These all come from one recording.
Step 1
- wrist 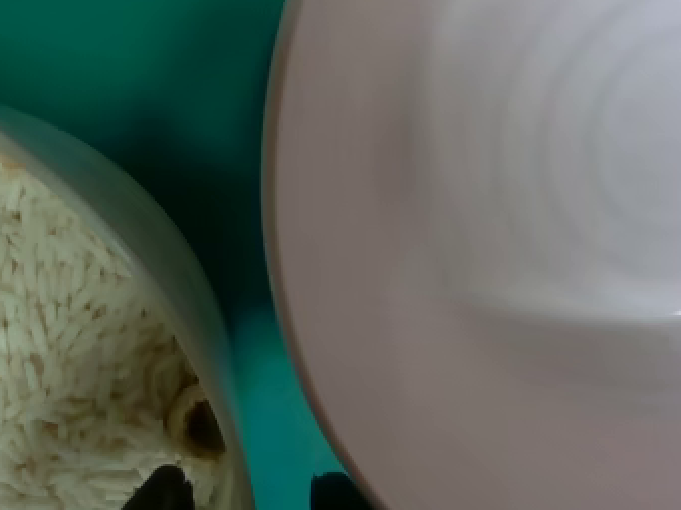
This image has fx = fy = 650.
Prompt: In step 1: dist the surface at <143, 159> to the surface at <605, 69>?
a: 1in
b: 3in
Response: b

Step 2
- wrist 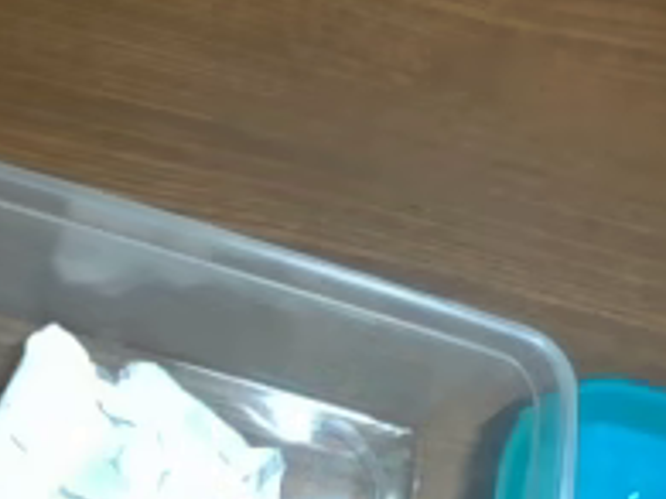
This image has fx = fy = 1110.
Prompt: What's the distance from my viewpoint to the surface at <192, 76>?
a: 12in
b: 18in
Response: b

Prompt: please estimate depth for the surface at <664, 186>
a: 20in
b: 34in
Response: a

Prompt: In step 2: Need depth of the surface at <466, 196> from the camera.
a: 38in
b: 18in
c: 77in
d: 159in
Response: b

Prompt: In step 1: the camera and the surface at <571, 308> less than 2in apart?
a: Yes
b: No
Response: b

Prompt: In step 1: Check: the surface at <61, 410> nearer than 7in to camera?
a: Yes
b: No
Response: a

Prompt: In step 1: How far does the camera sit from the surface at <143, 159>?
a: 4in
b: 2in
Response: a

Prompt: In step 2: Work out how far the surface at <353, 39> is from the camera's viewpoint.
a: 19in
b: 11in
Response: a

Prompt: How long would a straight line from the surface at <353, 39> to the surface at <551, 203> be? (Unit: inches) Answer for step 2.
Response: 4in

